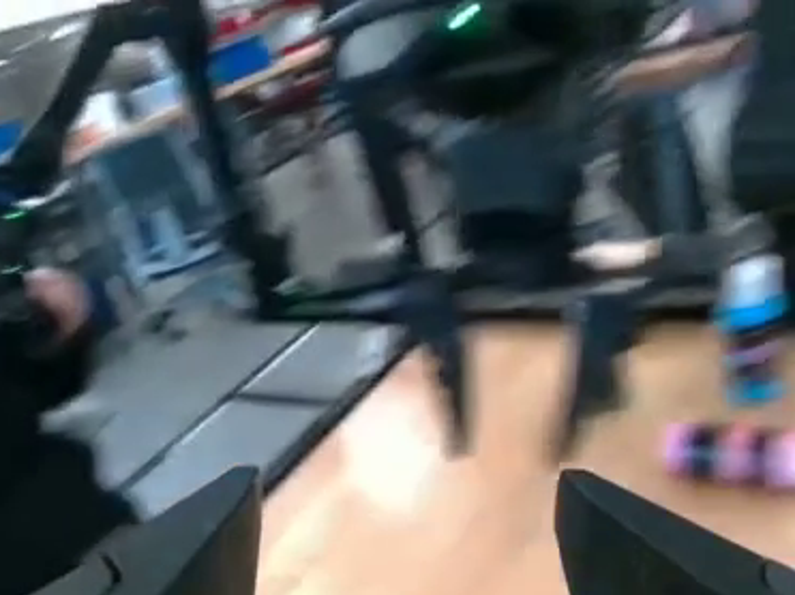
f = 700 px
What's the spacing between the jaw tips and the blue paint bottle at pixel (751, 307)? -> 44.5 cm
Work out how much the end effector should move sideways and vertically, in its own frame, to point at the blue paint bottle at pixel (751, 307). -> right 25.8 cm, then down 6.2 cm
